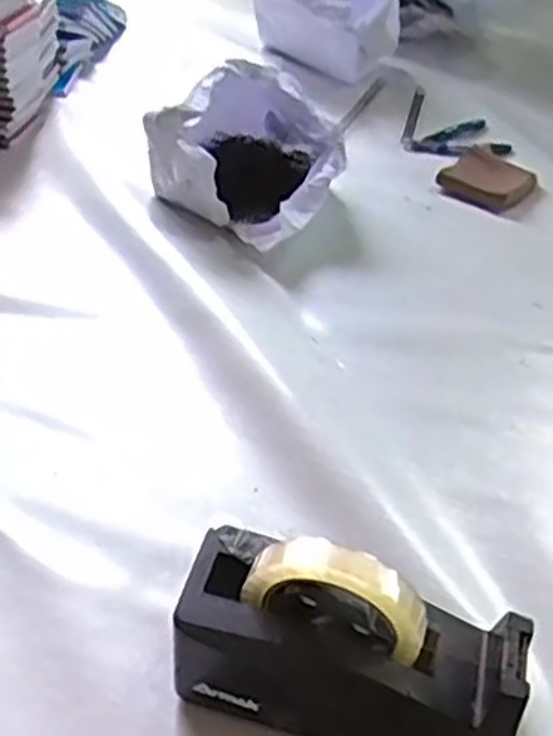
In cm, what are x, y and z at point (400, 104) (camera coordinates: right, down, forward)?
(16.5, -35.1, 117.9)

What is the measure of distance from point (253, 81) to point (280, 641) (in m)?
0.70

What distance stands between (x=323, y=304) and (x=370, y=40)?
526mm

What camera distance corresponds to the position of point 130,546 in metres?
0.62

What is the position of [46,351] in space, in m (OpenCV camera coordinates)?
(-0.211, -0.015, 0.784)

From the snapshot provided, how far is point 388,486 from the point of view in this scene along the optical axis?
683mm

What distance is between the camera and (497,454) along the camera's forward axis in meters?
0.72

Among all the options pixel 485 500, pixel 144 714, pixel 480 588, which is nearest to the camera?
pixel 144 714

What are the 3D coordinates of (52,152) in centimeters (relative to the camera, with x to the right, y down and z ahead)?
(-27.6, -26.5, 106.2)

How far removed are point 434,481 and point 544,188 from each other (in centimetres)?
50.3

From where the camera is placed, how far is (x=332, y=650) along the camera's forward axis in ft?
1.56

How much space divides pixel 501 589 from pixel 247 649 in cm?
22.0

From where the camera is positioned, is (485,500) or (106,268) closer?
(485,500)

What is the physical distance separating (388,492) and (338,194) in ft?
1.49

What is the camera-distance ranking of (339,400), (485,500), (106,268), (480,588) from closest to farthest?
(480,588) < (485,500) < (339,400) < (106,268)

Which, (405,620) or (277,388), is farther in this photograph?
(277,388)

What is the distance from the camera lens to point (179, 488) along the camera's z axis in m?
0.67

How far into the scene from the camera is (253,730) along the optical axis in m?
0.52

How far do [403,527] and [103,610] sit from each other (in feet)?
0.76

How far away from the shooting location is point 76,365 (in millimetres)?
770

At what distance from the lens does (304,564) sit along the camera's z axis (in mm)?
463

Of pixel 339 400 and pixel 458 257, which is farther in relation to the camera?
pixel 458 257

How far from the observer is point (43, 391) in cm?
74.5
